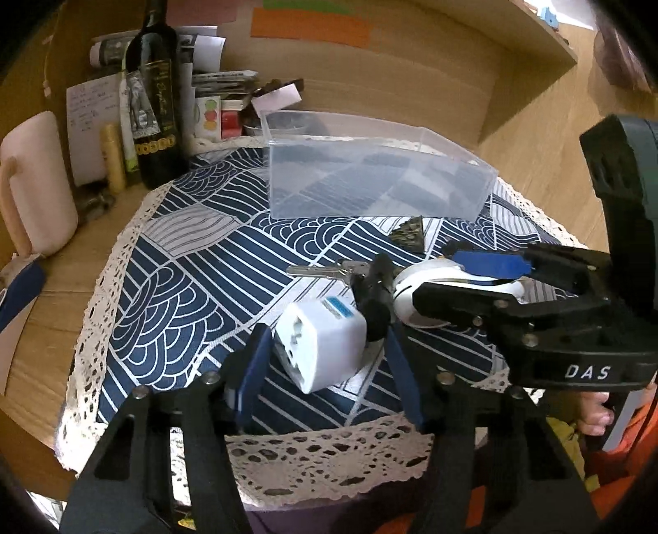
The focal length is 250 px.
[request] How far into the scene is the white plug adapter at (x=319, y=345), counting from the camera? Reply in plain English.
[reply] Approximately 3.7 in.
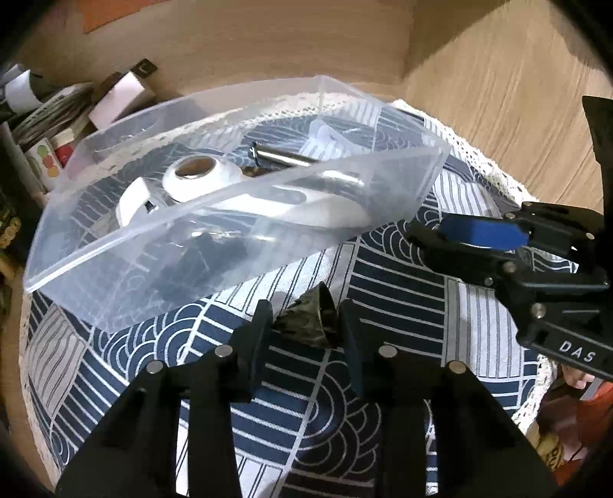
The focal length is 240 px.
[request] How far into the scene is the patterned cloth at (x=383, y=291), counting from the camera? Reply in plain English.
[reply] Approximately 5.7 in.
